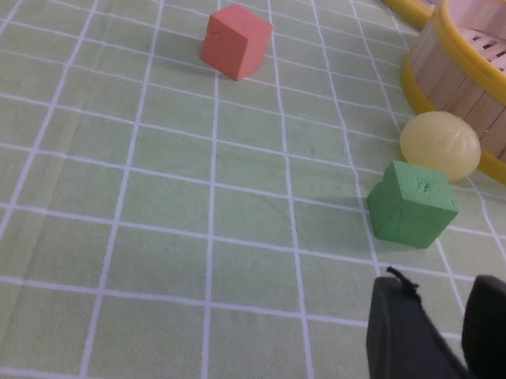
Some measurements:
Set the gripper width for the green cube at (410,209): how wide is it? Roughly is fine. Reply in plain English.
Maybe 51 millimeters.

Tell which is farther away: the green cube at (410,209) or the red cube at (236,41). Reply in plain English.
It would be the red cube.

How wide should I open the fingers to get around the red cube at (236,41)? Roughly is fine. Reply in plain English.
48 millimeters or so.

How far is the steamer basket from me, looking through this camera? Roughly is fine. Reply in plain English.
Close to 342 millimeters.

